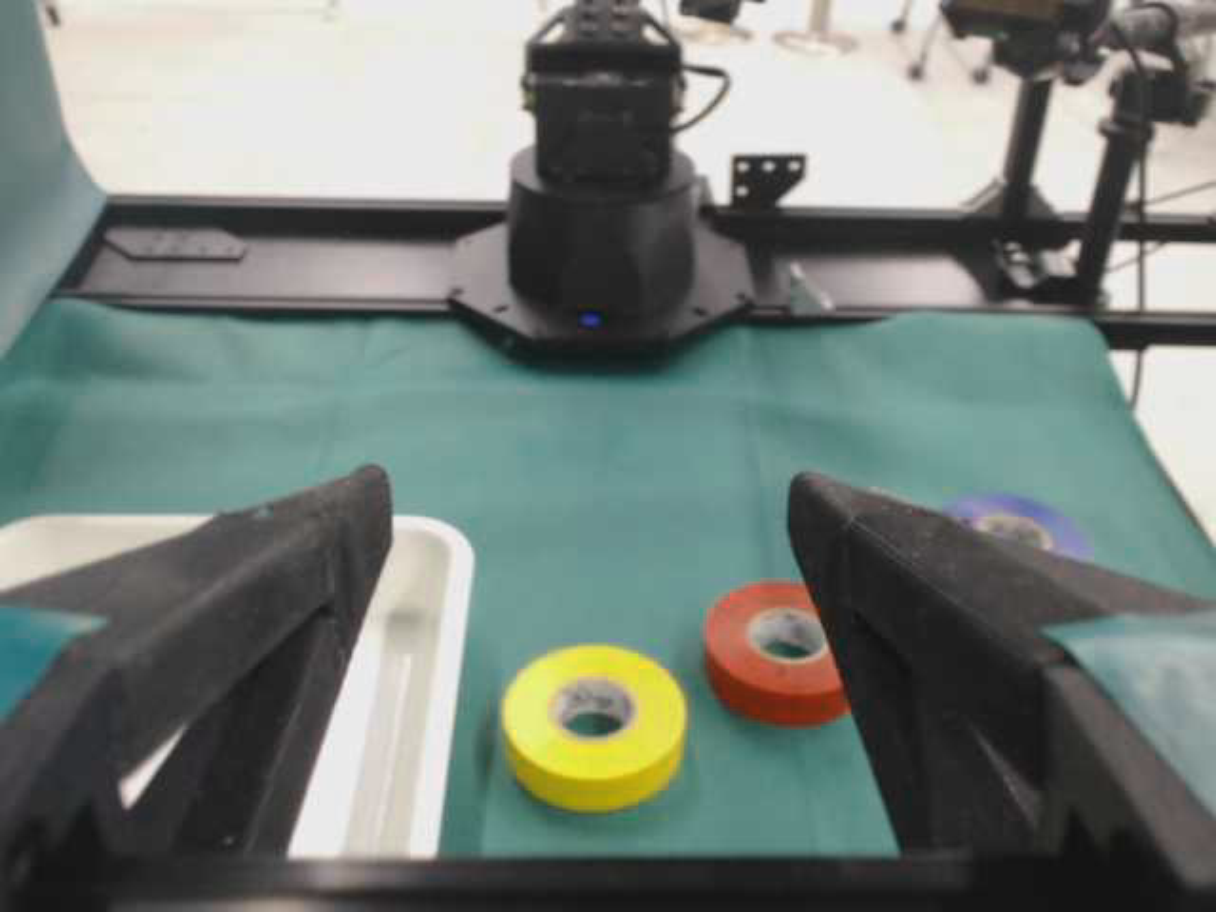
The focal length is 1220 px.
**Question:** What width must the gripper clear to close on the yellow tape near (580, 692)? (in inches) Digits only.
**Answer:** 2.9

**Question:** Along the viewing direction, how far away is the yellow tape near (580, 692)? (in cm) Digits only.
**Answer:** 51.9

